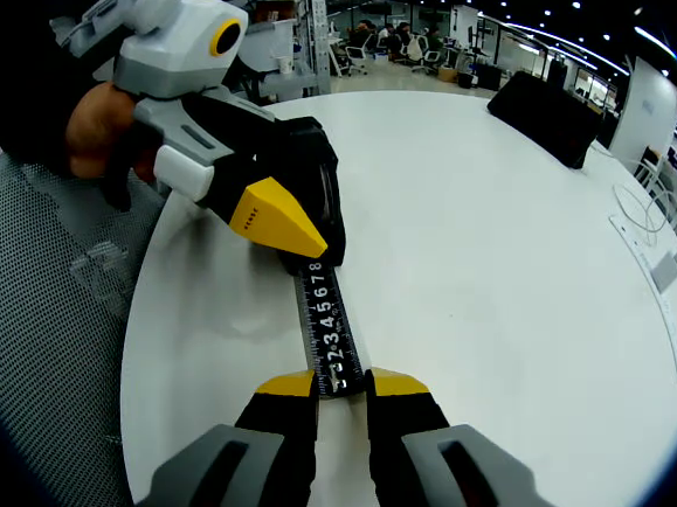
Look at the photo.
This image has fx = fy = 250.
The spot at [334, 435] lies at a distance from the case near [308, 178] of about 13.7 cm.
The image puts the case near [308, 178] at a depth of 12.9 cm.
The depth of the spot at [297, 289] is 15.5 cm.
